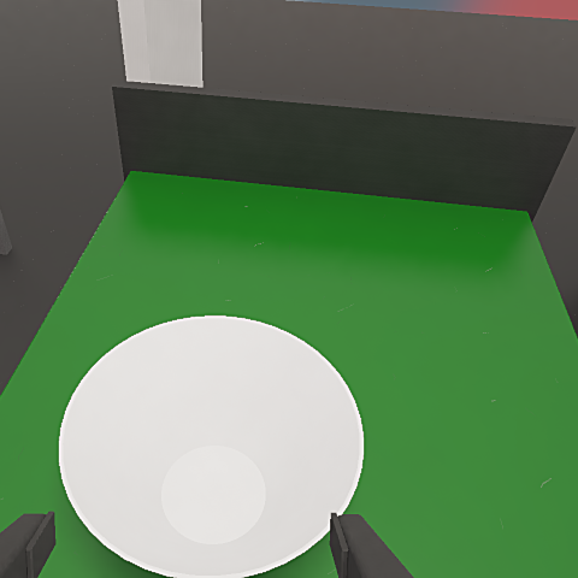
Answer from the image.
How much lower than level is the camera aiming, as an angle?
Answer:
approx. 42 degrees
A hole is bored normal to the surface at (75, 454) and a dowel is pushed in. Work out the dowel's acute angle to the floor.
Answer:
approx. 29 degrees
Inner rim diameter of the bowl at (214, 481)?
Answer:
approx. 18.5 cm
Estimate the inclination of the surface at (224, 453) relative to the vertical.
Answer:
approx. 89 degrees
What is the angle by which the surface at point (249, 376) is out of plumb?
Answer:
approx. 31 degrees
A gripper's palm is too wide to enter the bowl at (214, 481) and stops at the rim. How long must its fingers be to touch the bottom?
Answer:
approx. 8.9 cm
